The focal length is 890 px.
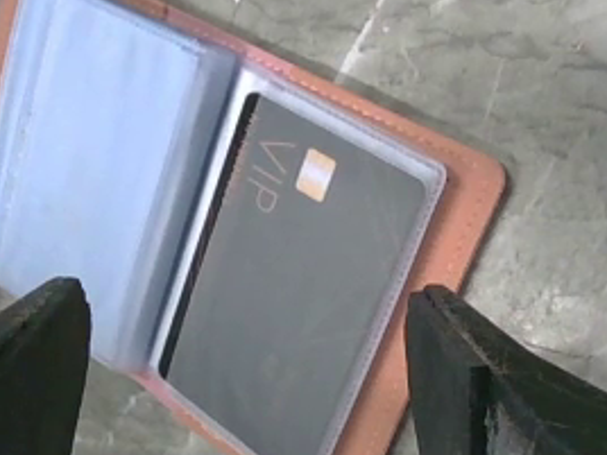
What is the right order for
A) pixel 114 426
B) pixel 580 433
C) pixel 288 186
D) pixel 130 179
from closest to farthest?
pixel 580 433
pixel 288 186
pixel 130 179
pixel 114 426

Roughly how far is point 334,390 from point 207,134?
0.235 ft

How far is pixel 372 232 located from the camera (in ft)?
0.67

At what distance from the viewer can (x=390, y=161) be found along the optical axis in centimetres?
20.1

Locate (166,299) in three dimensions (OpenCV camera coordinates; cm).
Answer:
(-3.7, 1.9, 24.2)

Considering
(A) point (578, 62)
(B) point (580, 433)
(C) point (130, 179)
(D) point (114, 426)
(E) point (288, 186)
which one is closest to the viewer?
(B) point (580, 433)

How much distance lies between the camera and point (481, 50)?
193 mm

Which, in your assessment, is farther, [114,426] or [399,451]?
[114,426]

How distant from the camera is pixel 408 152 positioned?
0.649 ft

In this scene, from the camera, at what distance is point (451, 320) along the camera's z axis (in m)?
0.12

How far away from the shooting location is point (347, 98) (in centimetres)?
21.0

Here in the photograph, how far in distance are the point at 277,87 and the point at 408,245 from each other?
51 mm

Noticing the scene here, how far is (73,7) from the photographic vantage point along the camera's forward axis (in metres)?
0.24

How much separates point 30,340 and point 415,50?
118 mm

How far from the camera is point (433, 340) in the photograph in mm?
119

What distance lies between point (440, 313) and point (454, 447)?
24 mm

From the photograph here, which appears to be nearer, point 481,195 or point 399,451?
point 481,195

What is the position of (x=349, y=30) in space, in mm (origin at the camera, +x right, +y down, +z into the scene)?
(11, -47, 209)

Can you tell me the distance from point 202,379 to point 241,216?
47 millimetres

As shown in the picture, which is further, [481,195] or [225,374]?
[225,374]

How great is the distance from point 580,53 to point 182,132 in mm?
99

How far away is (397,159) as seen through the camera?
200mm

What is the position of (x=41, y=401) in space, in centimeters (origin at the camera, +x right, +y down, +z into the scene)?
(-3.6, 2.4, 12.2)
